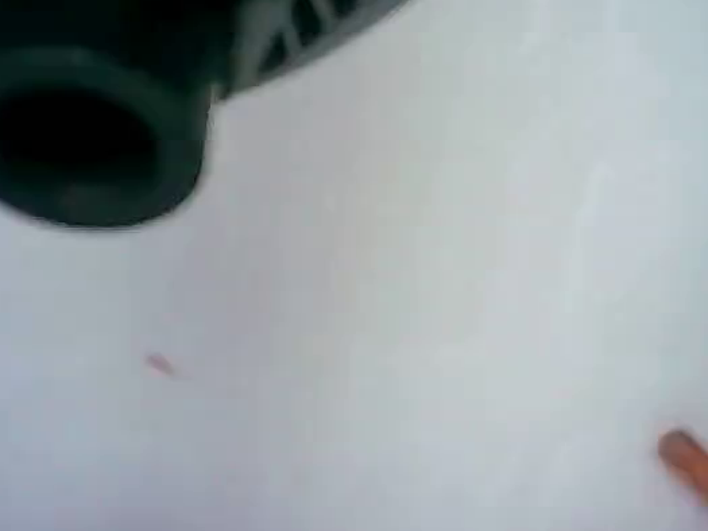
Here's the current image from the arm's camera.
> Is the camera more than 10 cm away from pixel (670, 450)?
yes
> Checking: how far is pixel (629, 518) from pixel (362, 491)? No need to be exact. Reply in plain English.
The distance separating pixel (629, 518) and pixel (362, 491) is roughly 11 cm.
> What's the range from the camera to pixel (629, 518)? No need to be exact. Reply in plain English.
The depth of pixel (629, 518) is 24 cm.
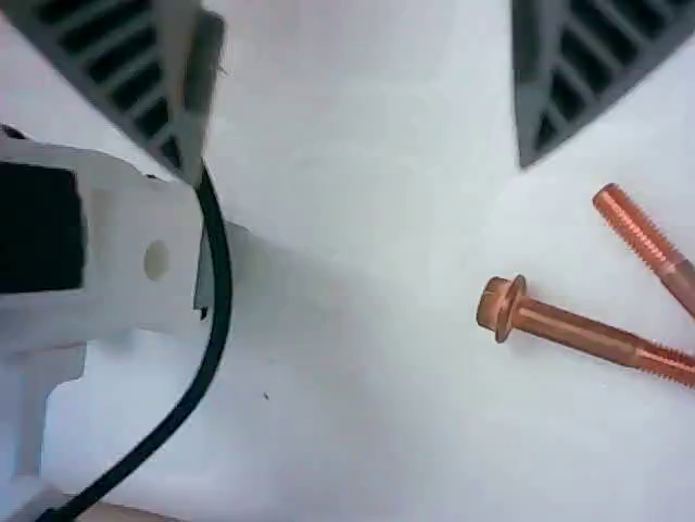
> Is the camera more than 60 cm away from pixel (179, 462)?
no
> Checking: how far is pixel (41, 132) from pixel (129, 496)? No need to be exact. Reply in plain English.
The distance separating pixel (41, 132) and pixel (129, 496) is roughly 19 cm.
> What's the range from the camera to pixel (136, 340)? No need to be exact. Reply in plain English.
The depth of pixel (136, 340) is 25 cm.
